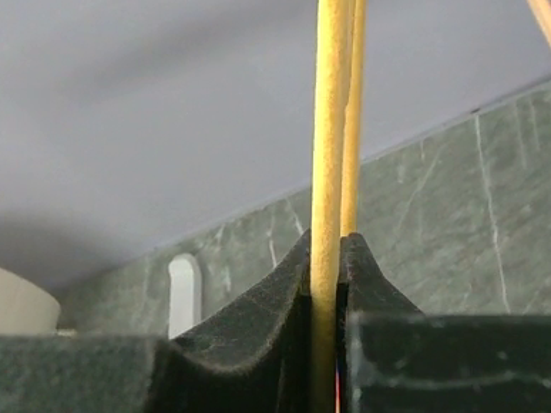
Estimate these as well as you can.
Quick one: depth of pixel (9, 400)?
3.6 cm from the camera.
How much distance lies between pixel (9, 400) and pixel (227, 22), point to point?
Looks like 48.1 cm.
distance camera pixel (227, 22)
It's about 48.5 cm away.
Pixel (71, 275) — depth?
75.3 cm.
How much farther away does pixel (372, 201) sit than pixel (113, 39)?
Depth difference is 14.0 cm.
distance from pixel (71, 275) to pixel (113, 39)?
Somewhere around 37.2 cm.
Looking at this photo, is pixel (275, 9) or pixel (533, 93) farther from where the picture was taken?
Pixel (533, 93) is the farther one.
